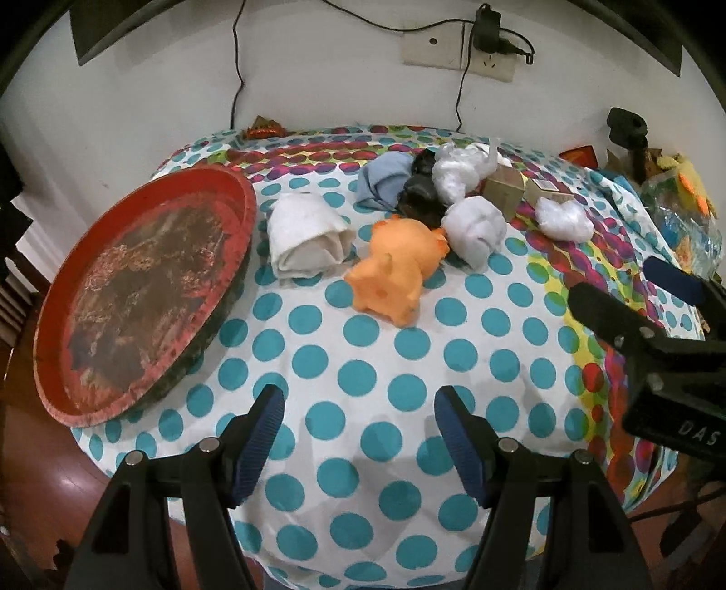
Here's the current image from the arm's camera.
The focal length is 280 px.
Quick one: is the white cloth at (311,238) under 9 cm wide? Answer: Yep
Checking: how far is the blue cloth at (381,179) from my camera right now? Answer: It's 23.5 cm away.
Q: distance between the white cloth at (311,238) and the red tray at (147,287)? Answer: Close to 18.7 cm.
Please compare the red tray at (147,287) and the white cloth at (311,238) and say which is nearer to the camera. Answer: The white cloth is nearer.
